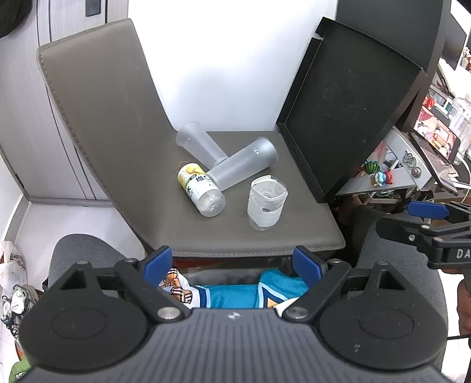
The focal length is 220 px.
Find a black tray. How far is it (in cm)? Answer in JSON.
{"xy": [347, 118], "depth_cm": 45.4}
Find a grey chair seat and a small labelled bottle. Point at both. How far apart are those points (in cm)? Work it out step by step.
Grey chair seat: at (294, 236), depth ≈ 45.9 cm
Small labelled bottle: at (200, 188), depth ≈ 45.0 cm
Offset across the image ≈ 22.6 cm
Depth offset = 45.9 - 45.0 = 0.9 cm
Straight-line distance = √(offset across the image² + depth offset²) = √(22.6² + 0.9²) = 22.6 cm
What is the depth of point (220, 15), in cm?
42.2
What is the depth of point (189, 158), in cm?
58.4
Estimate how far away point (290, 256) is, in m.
0.429
